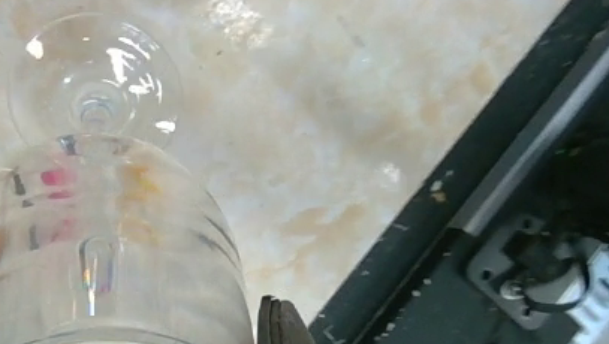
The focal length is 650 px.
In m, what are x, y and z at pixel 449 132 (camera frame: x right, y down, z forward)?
(0.086, -0.023, 0.400)

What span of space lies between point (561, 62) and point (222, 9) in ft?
0.709

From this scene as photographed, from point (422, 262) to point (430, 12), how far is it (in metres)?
0.149

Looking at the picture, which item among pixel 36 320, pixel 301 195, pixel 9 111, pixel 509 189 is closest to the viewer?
pixel 36 320

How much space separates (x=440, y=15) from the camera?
1.281 feet

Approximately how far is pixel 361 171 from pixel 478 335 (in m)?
0.133

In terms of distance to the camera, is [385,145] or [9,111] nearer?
[9,111]

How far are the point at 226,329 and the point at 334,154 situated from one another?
267mm

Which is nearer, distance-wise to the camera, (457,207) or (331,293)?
(331,293)

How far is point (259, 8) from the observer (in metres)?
0.357

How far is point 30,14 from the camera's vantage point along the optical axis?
1.053 feet

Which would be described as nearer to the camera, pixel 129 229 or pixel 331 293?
pixel 129 229

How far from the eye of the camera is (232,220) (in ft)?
1.191

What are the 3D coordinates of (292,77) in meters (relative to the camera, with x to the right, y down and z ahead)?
(-0.008, -0.052, 0.366)

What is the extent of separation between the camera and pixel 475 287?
1.344 feet

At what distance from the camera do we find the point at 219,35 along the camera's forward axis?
13.83 inches

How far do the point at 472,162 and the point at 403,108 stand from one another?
0.063 m

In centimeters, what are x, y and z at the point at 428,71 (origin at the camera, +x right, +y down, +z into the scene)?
(7.1, -5.8, 39.1)

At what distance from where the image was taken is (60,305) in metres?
0.102

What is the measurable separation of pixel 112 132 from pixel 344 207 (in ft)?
0.456

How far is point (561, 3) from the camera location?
0.416m

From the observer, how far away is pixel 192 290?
0.116m

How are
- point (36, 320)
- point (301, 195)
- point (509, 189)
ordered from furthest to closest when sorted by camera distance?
point (509, 189), point (301, 195), point (36, 320)
